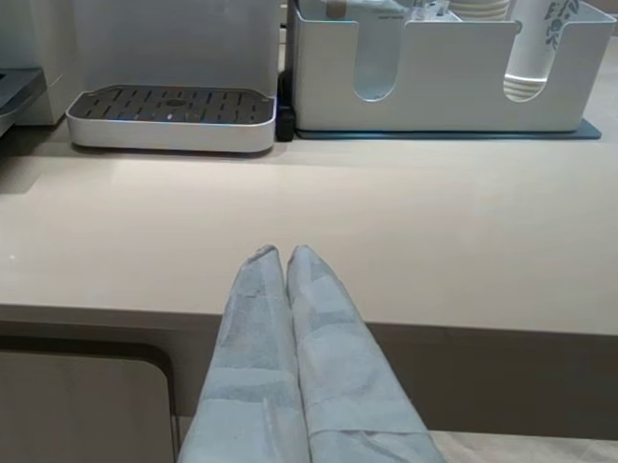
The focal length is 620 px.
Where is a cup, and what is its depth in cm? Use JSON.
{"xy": [546, 6], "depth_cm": 52.5}
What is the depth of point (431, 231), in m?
0.45
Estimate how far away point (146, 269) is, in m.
0.41
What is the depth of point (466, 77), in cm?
54.9
